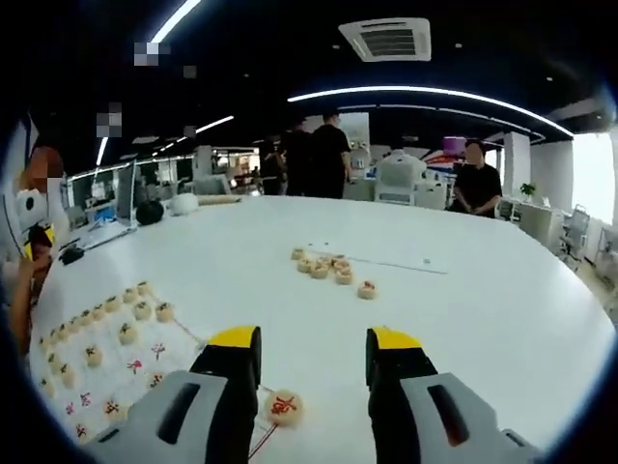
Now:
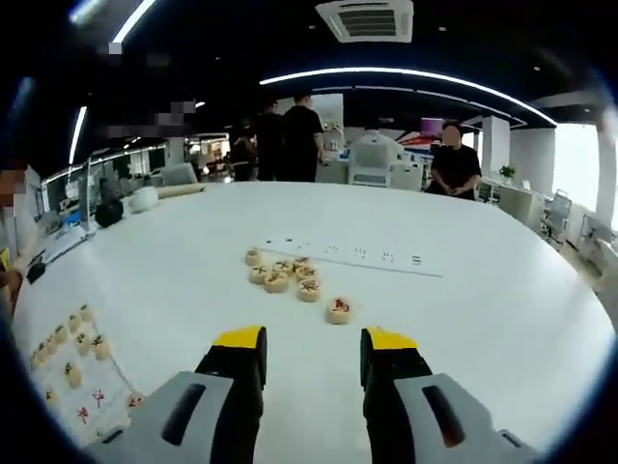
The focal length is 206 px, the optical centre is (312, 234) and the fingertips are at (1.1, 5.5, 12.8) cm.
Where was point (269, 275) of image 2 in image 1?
[314, 265]
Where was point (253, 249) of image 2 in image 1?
[299, 248]
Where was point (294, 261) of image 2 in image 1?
[333, 257]
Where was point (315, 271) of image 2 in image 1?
[349, 264]
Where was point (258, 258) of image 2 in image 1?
[303, 255]
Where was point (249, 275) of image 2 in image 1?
[297, 265]
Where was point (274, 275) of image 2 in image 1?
[318, 265]
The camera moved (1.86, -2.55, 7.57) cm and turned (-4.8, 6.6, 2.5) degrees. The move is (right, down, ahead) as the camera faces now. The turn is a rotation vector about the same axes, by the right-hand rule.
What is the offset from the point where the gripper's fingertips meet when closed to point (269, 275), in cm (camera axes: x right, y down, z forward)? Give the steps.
Match in image 1: (314, 265)
Lens distortion: small
Without the rotation = (314, 265) rotated by (4.8, -6.6, -2.5) degrees = (291, 248)
Shift in y = 248 - 275 = -27 px
Pixels from centre = 248 - 234 = 14 px
Depth = (focal length * move down - pixels from centre * move ahead) / shift = (206 * (-2.55) - 14 * 7.57) / (-27) = (-525.3 - 105.98) / (-27) = -631.28 / (-27) = 23.4 cm
Right of the camera = (x - centre x) * depth / focal length = (269 - 312) * 23.4 / 206 = -4.9 cm
Down from the camera = (y - centre y) * depth / focal length = (275 - 234) * 23.4 / 206 = 4.7 cm
From the fingertips = (right, down, depth) - fingertips = (-4.9, 4.7, 23.4) - (1.1, 5.5, 12.8) = (-6.0, -0.8, 10.6) cm
Is that point where the fingertips would close? no
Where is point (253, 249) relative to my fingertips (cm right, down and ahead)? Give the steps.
Match in image 1: (299, 248)
Lens distortion: too large to triangulate
Depth by eye: about 28.2 cm
Right of the camera: about -8.3 cm
Down from the camera: about 2.2 cm
From the fingertips = (right, down, depth) - fingertips = (-8.3, 2.2, 28.2) - (1.1, 5.5, 12.8) = (-9.4, -3.3, 15.4) cm
Is that point where the fingertips would close? no
